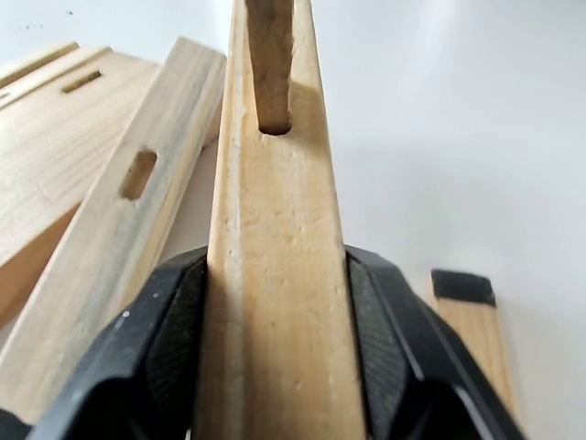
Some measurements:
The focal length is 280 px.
Query: What distance is the leg at pixel (274, 229) from the camera at?
[A] 2.4 centimeters
[B] 4.6 centimeters
[C] 1.3 centimeters
[D] 8.6 centimeters
Result: D
Query: What's the distance between the spot at (344, 247) and the leg at pixel (274, 229)?
[A] 2.3 centimeters
[B] 3.4 centimeters
Result: A
Query: What's the depth of the spot at (21, 94) in this frame?
[A] 9.2 centimeters
[B] 19.6 centimeters
Result: B
Query: How far away does the spot at (261, 265) sit from the point where this was shot?
[A] 8.0 centimeters
[B] 16.6 centimeters
Result: A
Query: From the spot at (120, 57), how far is the spot at (276, 42)?
[A] 11.8 centimeters
[B] 21.8 centimeters
Result: B
Query: Let me know the depth of the spot at (27, 137).
[A] 69.8 centimeters
[B] 33.9 centimeters
[C] 16.5 centimeters
Result: C
Query: Please tell me the depth of the spot at (276, 42) as seen from the camera.
[A] 2.1 centimeters
[B] 7.6 centimeters
[C] 14.5 centimeters
[D] 4.0 centimeters
Result: B
